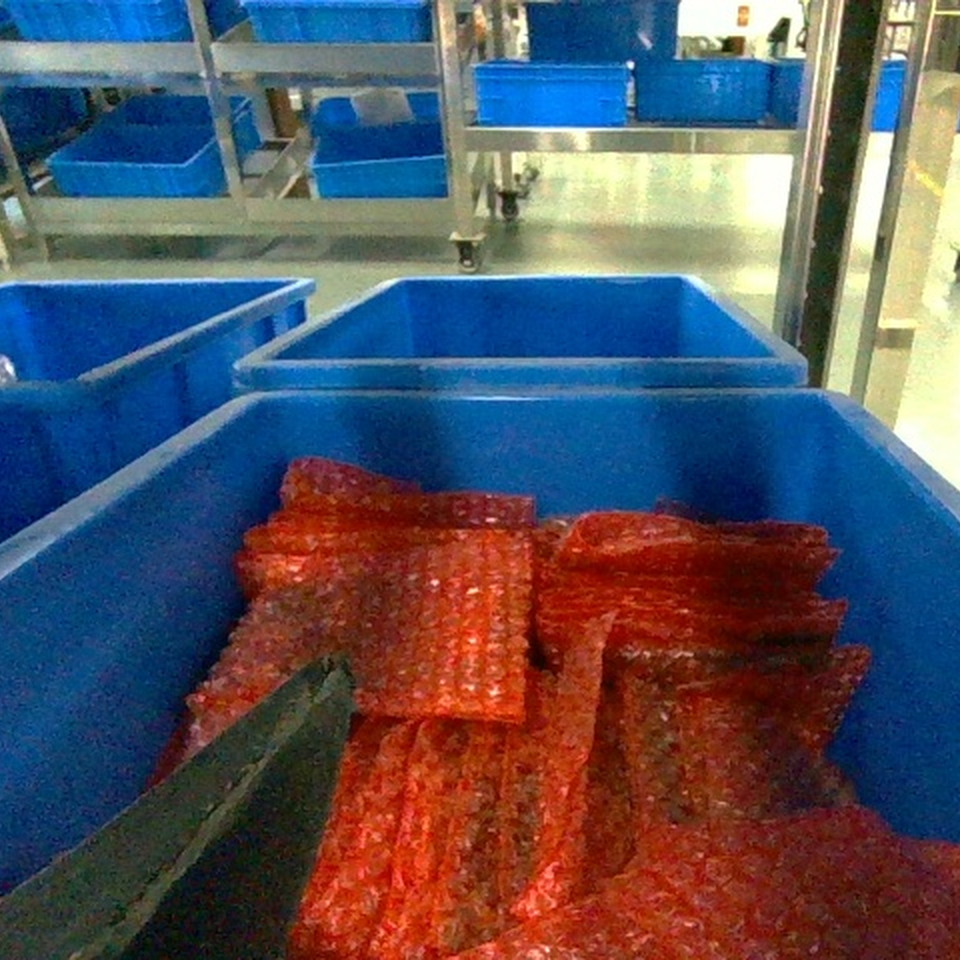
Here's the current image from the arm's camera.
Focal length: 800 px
The blue tray at pixel (x=83, y=631) lies to the gripper's left.
Moving straight along its axis, the tool tip reaches the level of the blue tray at pixel (x=83, y=631) after 14.3 cm.
